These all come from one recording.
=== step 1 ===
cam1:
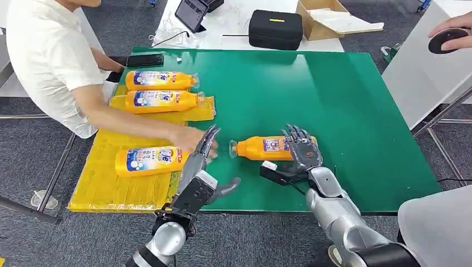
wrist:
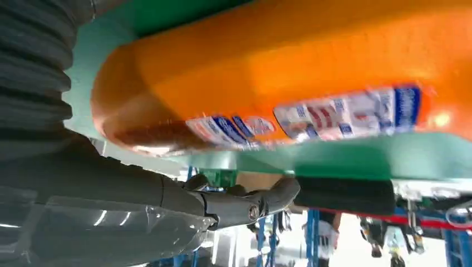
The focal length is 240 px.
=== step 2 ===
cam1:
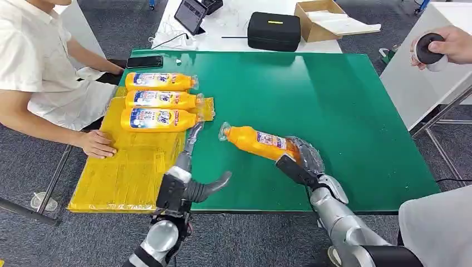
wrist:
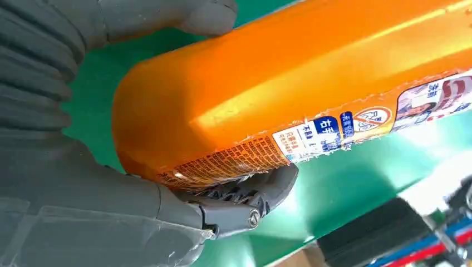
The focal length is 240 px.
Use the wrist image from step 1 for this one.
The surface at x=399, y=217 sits 1.94 m from the camera.
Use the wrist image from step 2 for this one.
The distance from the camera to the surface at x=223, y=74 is 0.10 m.
